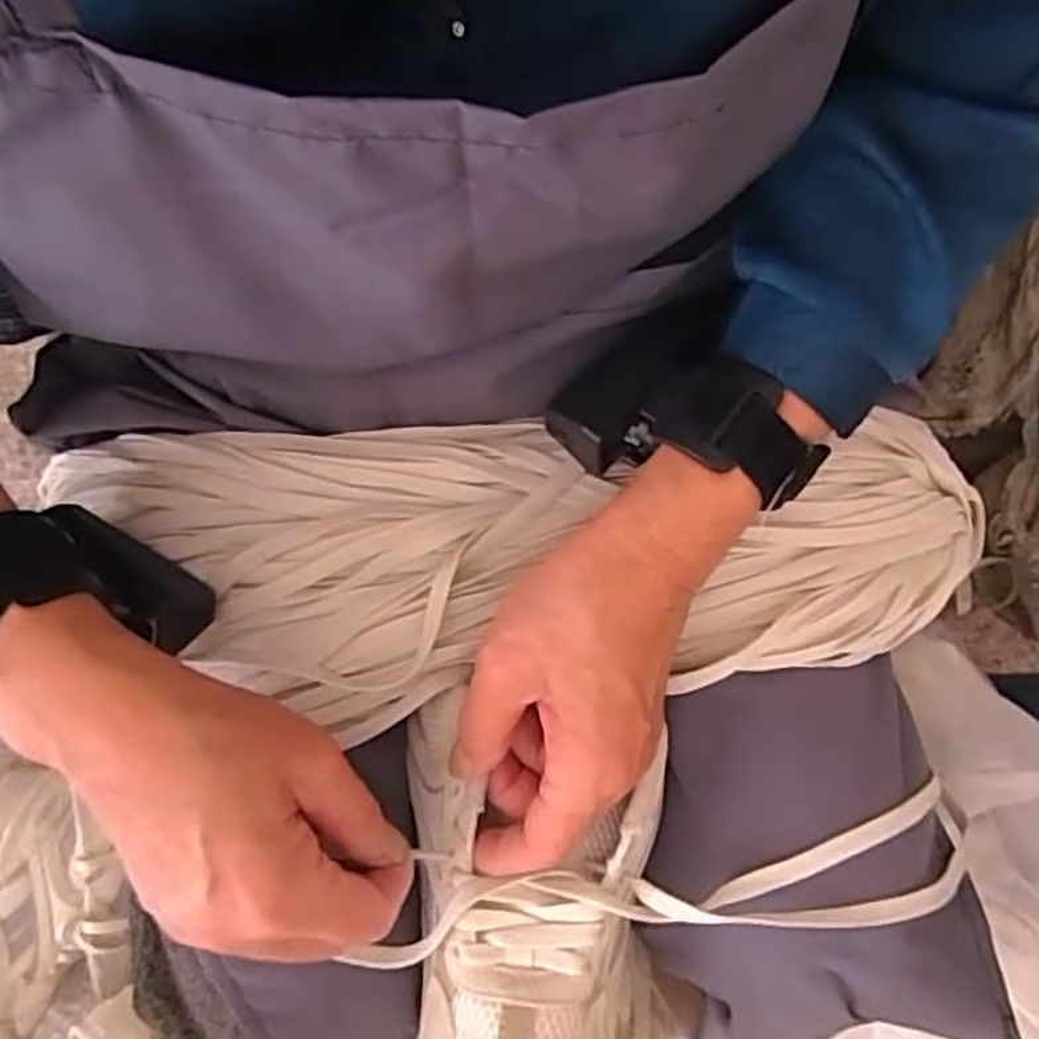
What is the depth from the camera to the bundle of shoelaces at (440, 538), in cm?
36.3
